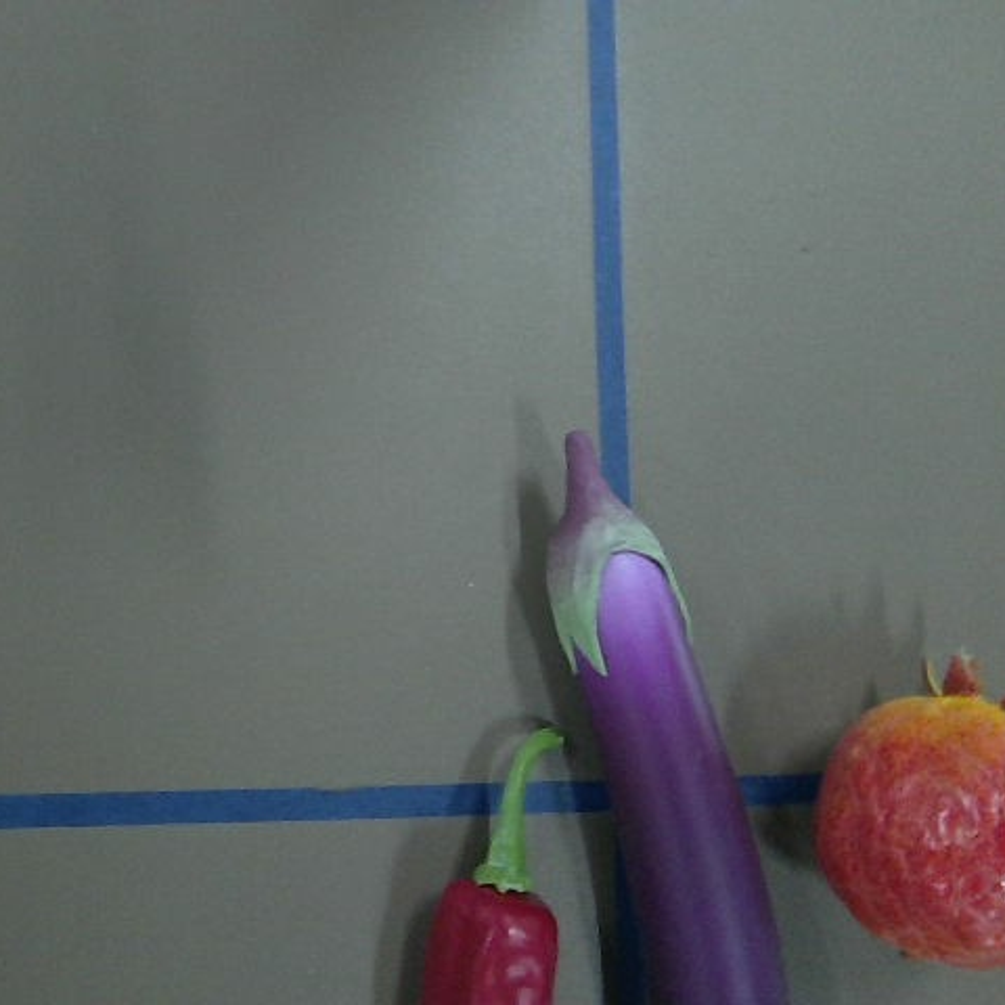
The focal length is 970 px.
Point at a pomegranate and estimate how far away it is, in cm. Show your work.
Pixel: (924, 796)
Edges: (922, 698), (922, 957)
Size in pixels = 957 - 698 = 259 px
Real size ≈ 7.3 cm
Depth = focal length * real size / size in pixels = 970 * 7.3 / 259 = 27.3 cm
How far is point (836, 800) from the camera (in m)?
0.292
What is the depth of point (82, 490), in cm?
30.5
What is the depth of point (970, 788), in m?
0.265
